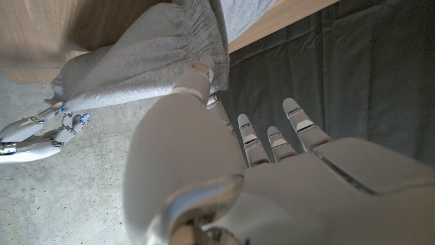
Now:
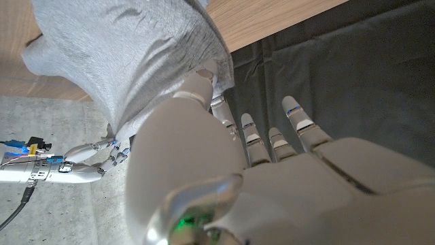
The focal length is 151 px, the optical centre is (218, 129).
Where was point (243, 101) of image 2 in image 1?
[299, 70]
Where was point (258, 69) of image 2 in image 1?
[316, 39]
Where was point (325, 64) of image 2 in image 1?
[389, 30]
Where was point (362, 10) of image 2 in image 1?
out of view
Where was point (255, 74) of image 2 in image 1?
[313, 44]
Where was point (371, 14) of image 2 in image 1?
out of view
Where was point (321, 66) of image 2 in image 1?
[384, 31]
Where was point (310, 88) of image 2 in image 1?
[369, 54]
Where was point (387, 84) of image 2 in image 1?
out of view
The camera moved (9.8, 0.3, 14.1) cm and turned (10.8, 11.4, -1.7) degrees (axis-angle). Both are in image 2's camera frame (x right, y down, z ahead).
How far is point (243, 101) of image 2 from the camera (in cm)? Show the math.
In image 1: (299, 70)
Lens distortion: small, but non-square pixels can throw off triangulation
Depth: about 46.0 cm
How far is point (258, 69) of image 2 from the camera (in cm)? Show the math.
In image 1: (316, 39)
Lens distortion: small, but non-square pixels can throw off triangulation
Depth: about 43.2 cm
